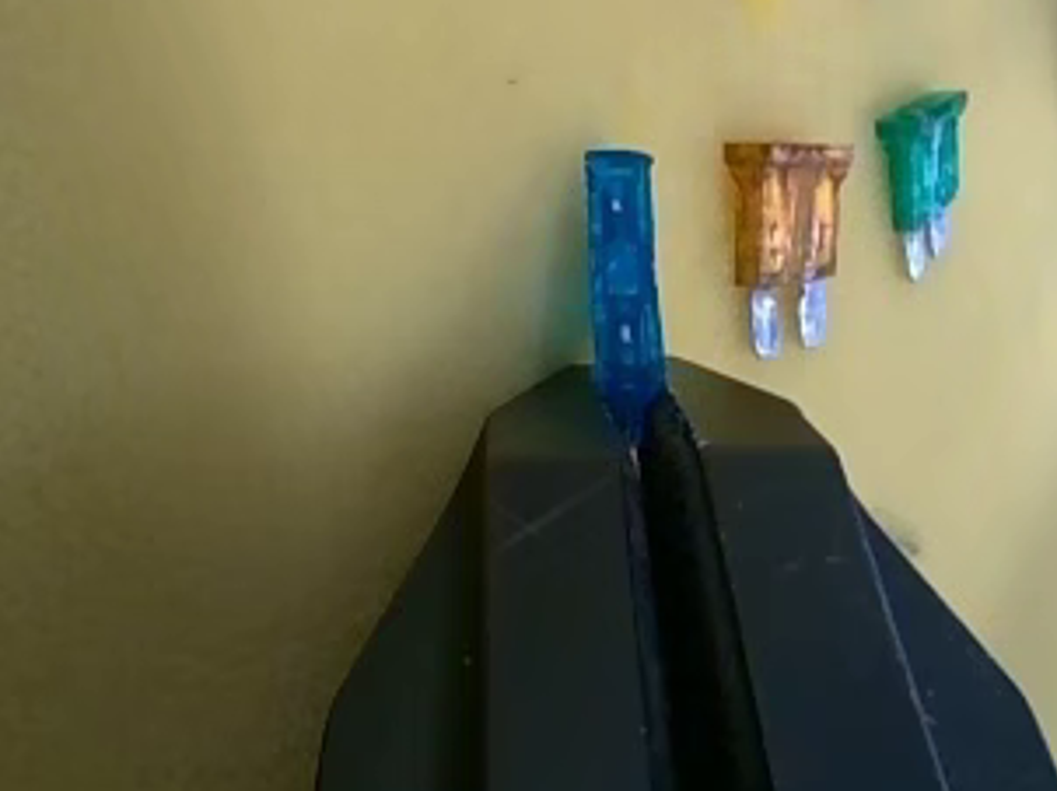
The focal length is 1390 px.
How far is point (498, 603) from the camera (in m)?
0.070
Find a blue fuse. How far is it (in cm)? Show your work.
Position in the image: (621, 264)
Edge pixels: (614, 147), (634, 437)
Size in pixels = √((634 - 614)² + (437 - 147)²) = 291 px
Actual size ≈ 2.1 cm
Distance from the camera = focal length × actual size / size in pixels = 1390 × 2.1 / 291 = 10.0 cm
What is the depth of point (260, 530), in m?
0.076
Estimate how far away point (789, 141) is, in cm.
12.3
